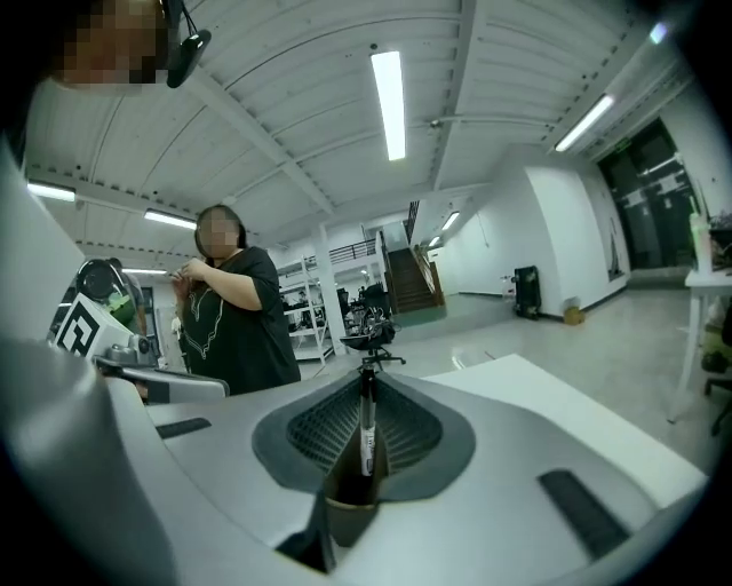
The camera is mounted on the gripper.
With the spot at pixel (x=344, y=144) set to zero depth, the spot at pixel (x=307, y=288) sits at 0.93 m.
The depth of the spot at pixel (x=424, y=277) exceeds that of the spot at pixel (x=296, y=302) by 1.15 m.
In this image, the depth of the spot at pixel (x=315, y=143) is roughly 1.60 m.
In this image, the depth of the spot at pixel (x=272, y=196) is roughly 2.32 m.
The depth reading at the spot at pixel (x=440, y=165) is 2.13 m.
